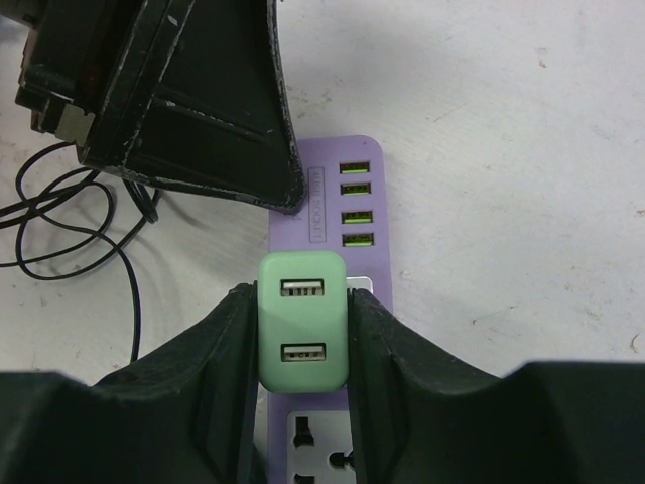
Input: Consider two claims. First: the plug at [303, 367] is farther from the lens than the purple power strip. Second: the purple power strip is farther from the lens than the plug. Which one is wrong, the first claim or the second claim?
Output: the first claim
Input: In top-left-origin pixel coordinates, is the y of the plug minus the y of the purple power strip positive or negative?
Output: positive
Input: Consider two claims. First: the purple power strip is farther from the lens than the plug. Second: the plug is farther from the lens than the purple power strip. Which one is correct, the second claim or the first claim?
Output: the first claim
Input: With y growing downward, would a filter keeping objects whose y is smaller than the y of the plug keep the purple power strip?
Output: yes
